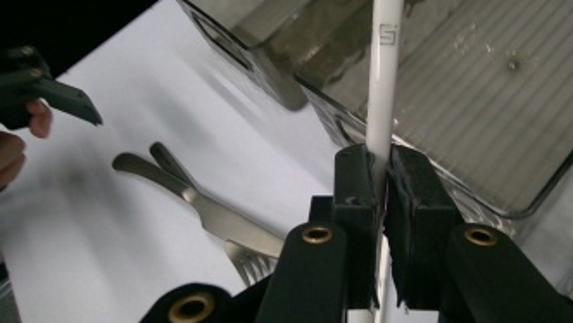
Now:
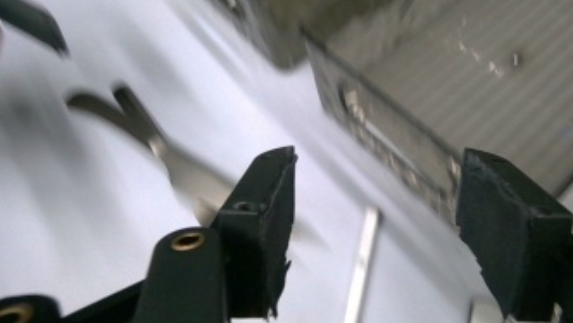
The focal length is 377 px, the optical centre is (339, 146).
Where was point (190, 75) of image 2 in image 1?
[213, 125]
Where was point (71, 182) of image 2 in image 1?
[120, 235]
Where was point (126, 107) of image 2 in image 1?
[162, 163]
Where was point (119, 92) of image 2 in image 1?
[155, 150]
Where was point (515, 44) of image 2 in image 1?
[510, 49]
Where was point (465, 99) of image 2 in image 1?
[465, 111]
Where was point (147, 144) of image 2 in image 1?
[180, 194]
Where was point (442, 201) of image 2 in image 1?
hidden
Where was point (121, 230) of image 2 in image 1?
[164, 274]
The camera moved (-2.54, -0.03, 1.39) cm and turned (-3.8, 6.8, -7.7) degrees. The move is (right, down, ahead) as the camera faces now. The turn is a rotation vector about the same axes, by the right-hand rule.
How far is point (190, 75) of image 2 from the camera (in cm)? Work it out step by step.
Match in image 1: (213, 125)
Lens distortion: small
Corrected for the turn = (213, 125) rotated by (3.8, -6.8, 7.7) degrees = (166, 77)
Shift in x = 166 − 190 = -24 px
Pixels from centre = 166 − 339 = -173 px
Depth = (focal length × move right − pixels from centre × move ahead) ÷ shift = (377 × (-2.54) − (-173) × 1.39) ÷ (-24) = (-957.58 − (-240.47)) ÷ (-24) = -717.11 ÷ (-24) = 29.9 cm
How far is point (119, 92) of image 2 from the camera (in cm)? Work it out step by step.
Match in image 1: (155, 150)
Lens distortion: small
Corrected for the turn = (155, 150) rotated by (3.8, -6.8, 7.7) degrees = (98, 95)
Shift in x = 98 − 119 = -21 px
Pixels from centre = 98 − 339 = -241 px
Depth = (focal length × move right − pixels from centre × move ahead) ÷ shift = (377 × (-2.54) − (-241) × 1.39) ÷ (-21) = (-957.58 − (-334.99)) ÷ (-21) = -622.59 ÷ (-21) = 29.6 cm
